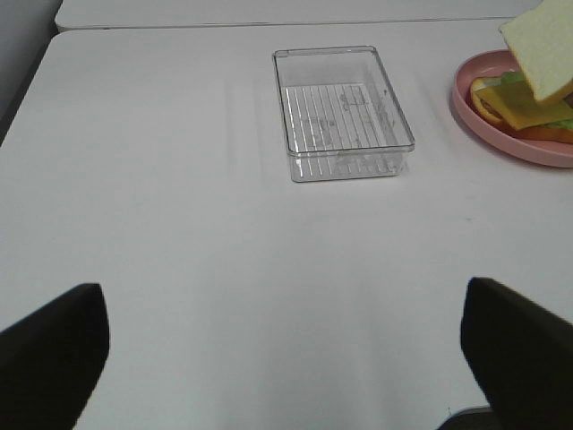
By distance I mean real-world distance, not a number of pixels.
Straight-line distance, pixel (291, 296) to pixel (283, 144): 0.20 m.
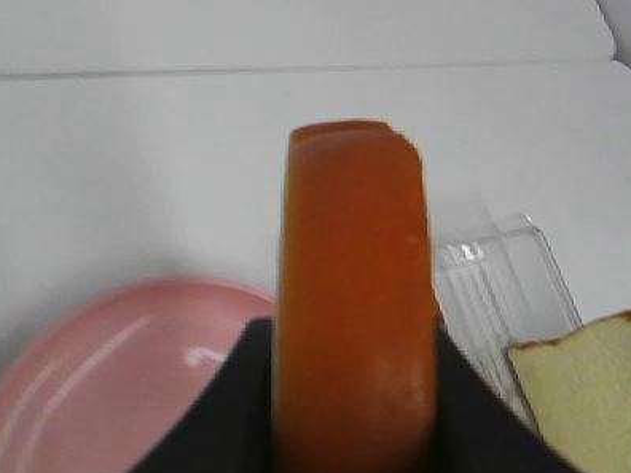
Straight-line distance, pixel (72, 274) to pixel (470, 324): 0.26 m.
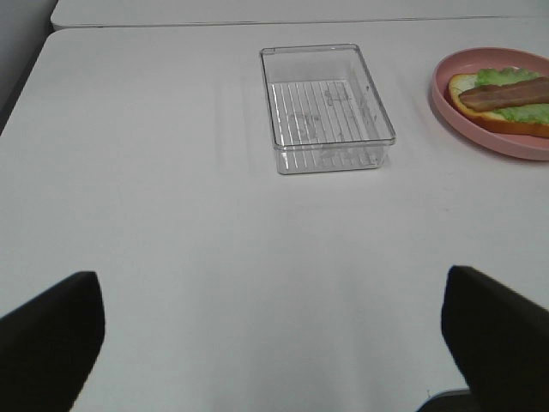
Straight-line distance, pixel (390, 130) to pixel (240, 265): 0.22 m.
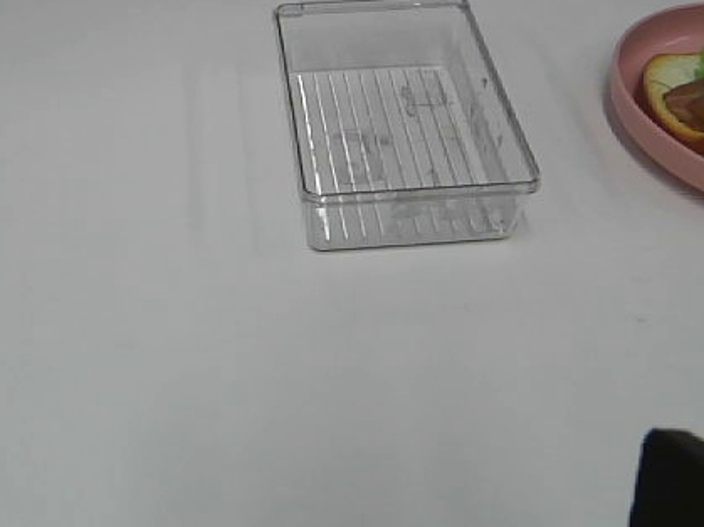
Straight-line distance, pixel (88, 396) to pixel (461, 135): 0.30 m.
